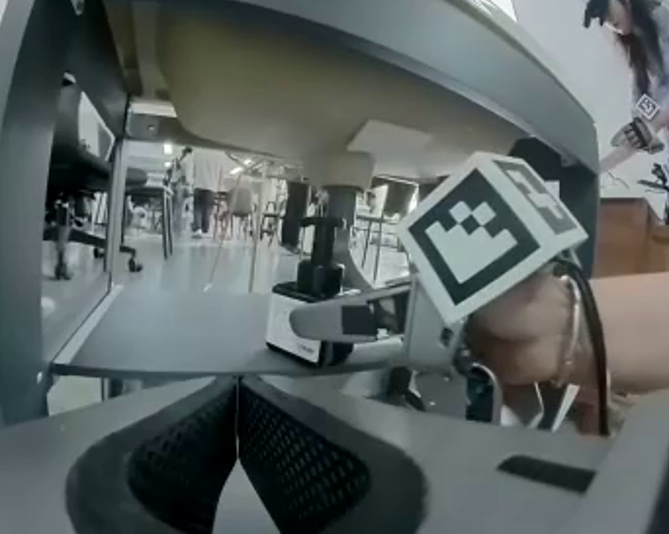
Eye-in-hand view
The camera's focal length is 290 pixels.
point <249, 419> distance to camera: 9.6 cm.
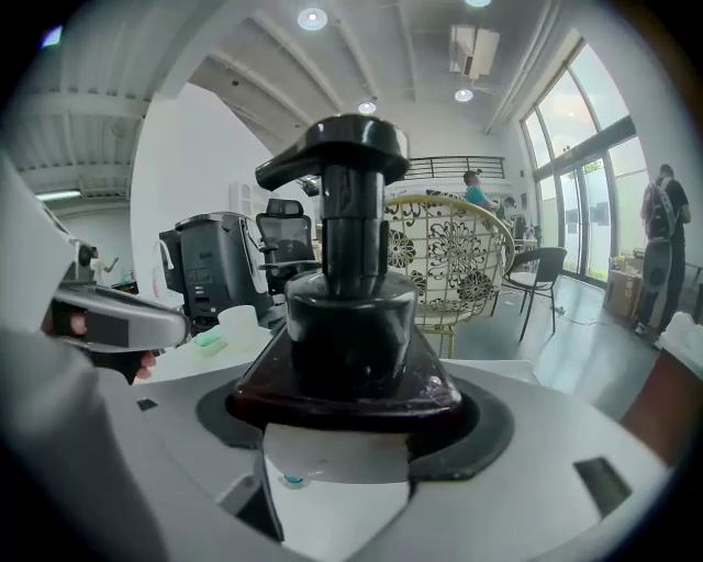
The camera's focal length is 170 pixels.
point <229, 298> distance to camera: 115.8 cm.
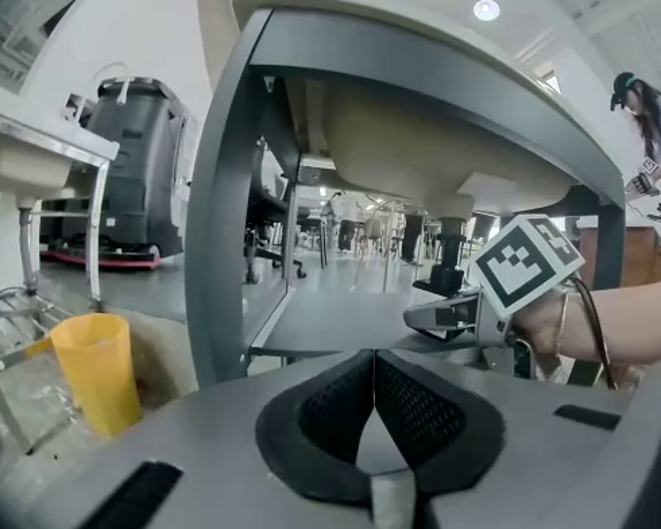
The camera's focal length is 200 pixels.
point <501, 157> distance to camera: 17.2 cm.
